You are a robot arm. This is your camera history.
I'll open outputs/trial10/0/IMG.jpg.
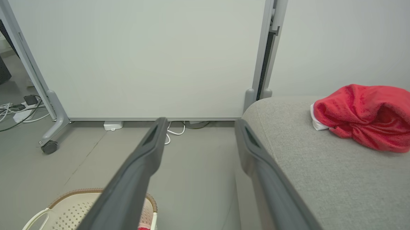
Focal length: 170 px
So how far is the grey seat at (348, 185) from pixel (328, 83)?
65.5 centimeters.
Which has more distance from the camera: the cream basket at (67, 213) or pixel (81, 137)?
Pixel (81, 137).
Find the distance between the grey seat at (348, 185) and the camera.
23.9 centimeters.
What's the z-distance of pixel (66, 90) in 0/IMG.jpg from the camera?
78.0 centimeters.
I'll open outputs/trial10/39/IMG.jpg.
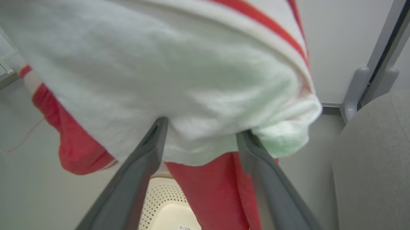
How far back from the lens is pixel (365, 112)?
36.1 centimeters.
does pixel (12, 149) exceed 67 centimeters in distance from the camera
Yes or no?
Yes.
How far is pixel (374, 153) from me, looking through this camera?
28.8 centimeters.
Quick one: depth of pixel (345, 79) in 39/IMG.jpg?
57.9 centimeters.
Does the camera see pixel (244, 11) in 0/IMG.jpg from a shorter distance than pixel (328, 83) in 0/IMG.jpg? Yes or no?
Yes.
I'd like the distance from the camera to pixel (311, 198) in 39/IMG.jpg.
50.5 centimeters.
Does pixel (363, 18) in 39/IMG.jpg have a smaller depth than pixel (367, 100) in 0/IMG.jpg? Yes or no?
No.
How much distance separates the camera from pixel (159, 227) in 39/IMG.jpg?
50.6 centimeters.
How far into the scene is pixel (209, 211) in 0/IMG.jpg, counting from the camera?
56.1 centimeters.
